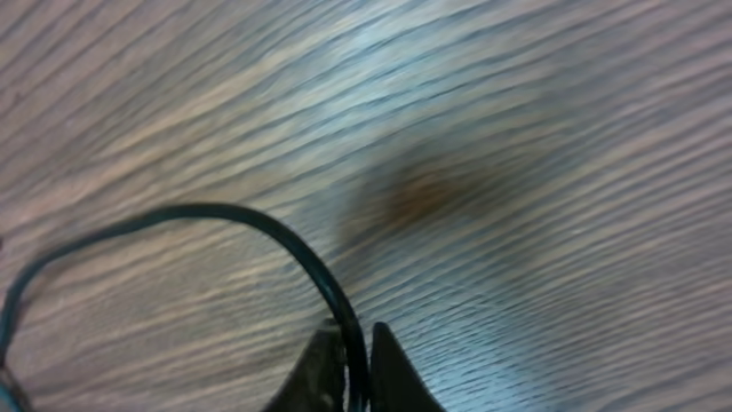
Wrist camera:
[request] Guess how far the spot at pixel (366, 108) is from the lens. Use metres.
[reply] 0.131
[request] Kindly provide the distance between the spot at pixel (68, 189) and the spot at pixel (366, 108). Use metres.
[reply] 0.130
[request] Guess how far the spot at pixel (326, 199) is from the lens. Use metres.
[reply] 0.139
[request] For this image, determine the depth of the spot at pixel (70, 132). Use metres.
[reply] 0.150
